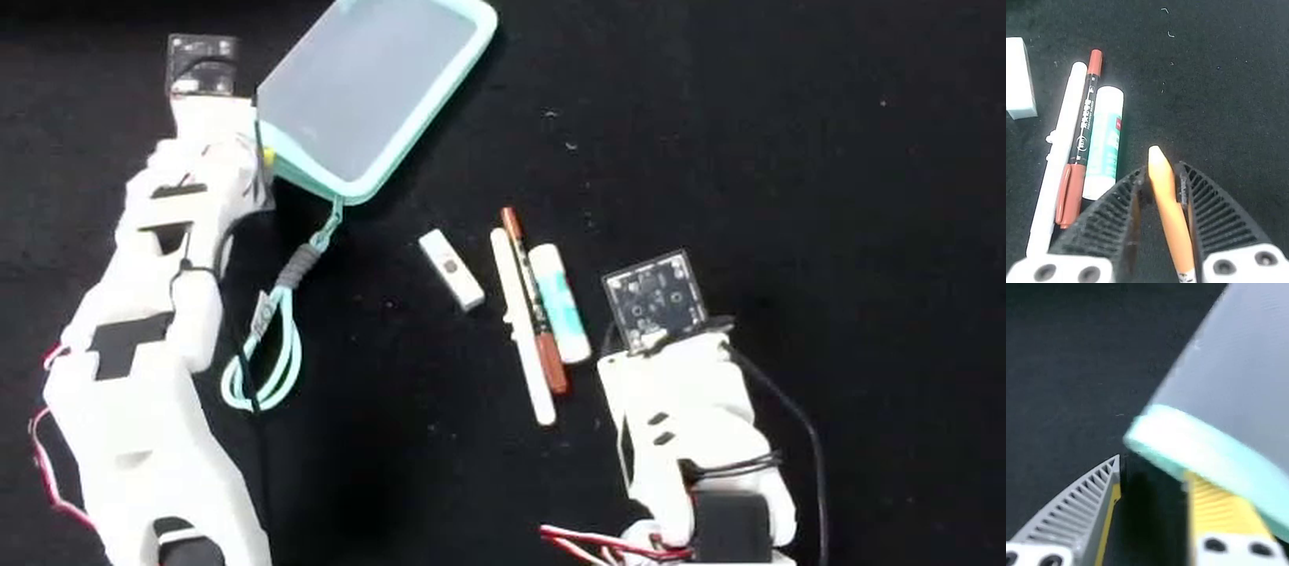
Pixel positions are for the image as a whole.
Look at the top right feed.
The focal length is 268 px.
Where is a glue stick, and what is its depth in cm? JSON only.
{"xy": [1104, 141], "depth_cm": 17.8}
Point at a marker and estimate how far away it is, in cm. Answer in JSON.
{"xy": [1081, 138], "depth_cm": 18.2}
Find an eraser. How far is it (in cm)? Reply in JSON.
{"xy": [1015, 76], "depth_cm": 18.2}
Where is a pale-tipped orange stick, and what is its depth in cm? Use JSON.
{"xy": [1171, 217], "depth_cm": 13.0}
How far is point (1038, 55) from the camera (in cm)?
21.2
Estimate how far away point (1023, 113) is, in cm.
18.1
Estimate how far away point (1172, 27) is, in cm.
26.5
